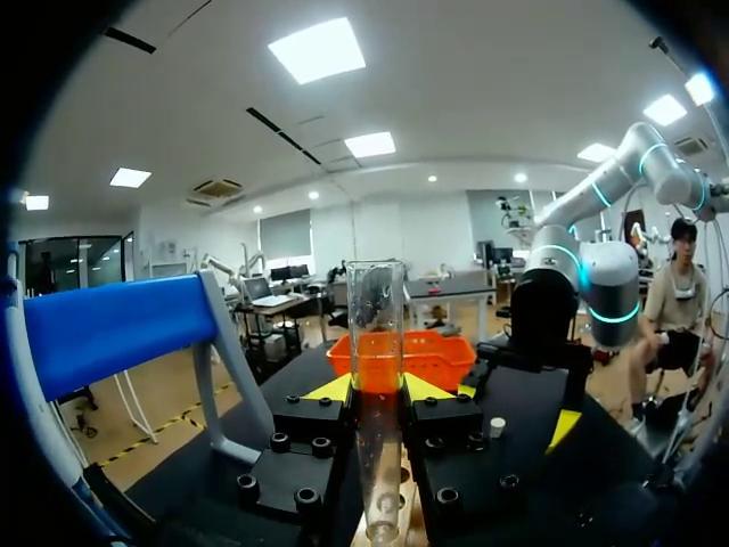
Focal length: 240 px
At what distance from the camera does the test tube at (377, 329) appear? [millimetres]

That's 83 millimetres.

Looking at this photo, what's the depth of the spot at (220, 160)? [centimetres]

The spot at (220, 160) sits about 238 centimetres away.

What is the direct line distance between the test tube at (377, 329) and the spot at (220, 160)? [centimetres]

Somewhere around 351 centimetres.

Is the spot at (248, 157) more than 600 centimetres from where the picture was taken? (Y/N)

N

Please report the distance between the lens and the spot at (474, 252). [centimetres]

Roughly 498 centimetres.

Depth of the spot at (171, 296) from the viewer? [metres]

Close to 0.16 metres.

